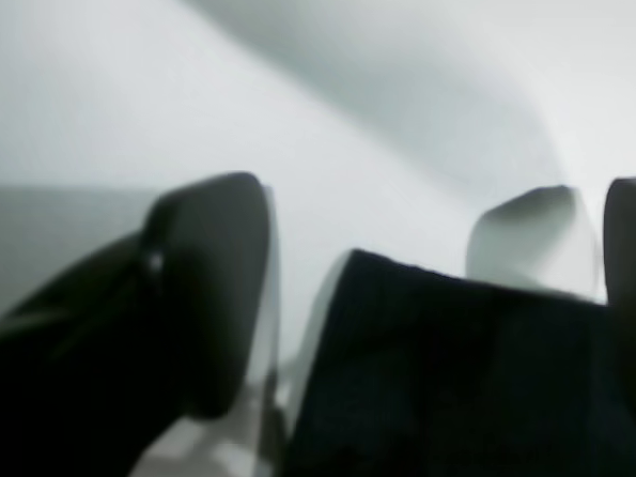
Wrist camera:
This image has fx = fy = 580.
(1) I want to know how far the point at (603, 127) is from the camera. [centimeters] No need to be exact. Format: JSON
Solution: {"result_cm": 11}
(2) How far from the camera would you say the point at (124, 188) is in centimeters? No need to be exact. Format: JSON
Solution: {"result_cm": 12}
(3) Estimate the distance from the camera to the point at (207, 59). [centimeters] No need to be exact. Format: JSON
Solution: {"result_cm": 11}
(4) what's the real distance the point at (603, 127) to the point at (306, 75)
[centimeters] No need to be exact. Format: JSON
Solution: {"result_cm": 6}
